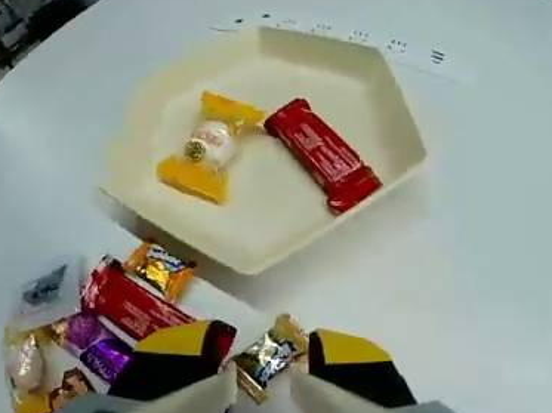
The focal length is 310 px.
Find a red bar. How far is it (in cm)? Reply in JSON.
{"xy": [323, 154], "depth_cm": 18.0}
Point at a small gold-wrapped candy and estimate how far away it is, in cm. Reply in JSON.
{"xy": [268, 356], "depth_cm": 13.2}
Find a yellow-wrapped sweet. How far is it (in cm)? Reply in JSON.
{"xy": [207, 147], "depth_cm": 19.1}
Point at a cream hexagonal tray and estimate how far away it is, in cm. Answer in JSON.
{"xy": [375, 96], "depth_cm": 21.5}
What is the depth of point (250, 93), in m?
0.243
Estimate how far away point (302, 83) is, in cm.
24.2
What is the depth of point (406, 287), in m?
0.145
